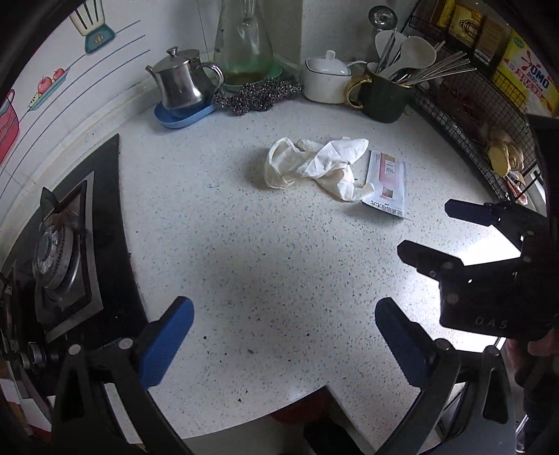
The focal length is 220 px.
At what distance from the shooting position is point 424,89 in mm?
283

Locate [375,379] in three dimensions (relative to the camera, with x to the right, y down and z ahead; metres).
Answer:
(0.097, 0.150, 0.169)

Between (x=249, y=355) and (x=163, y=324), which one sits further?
(x=249, y=355)

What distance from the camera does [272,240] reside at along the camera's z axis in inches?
8.91

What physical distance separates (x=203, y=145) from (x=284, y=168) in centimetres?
14.6

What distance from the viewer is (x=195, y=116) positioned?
0.924ft

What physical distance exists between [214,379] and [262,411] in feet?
0.193

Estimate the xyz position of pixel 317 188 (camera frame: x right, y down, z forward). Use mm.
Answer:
(42, -56, 251)

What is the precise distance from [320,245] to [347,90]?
25.5 centimetres

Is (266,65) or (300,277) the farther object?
(266,65)

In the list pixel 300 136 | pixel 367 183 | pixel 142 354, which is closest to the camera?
pixel 142 354

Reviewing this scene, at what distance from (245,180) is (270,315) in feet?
0.529

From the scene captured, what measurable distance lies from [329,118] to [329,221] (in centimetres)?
18.9

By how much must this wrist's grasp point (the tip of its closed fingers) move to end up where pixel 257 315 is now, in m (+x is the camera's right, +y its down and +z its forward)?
(-0.024, 0.044, 0.067)

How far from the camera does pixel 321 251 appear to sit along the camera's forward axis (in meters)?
0.222

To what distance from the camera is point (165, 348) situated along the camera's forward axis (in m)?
0.076

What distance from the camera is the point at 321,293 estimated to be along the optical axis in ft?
0.674

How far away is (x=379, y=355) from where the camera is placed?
17.9 centimetres

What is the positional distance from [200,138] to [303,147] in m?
0.159

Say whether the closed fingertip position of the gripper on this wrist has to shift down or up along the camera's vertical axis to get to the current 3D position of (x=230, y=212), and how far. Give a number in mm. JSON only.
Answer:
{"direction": "up", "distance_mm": 61}

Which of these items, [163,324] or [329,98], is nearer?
[163,324]

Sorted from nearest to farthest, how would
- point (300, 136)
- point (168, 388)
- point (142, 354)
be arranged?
1. point (142, 354)
2. point (168, 388)
3. point (300, 136)

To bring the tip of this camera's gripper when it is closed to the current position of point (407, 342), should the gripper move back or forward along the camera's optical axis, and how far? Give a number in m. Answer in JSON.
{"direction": "back", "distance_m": 0.058}

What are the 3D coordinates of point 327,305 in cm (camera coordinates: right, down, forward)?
(4.5, 7.0, 20.1)

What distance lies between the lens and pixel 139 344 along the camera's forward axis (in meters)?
0.066

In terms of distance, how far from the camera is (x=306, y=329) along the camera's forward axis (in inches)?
7.58

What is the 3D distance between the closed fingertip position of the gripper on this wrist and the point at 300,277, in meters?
0.084
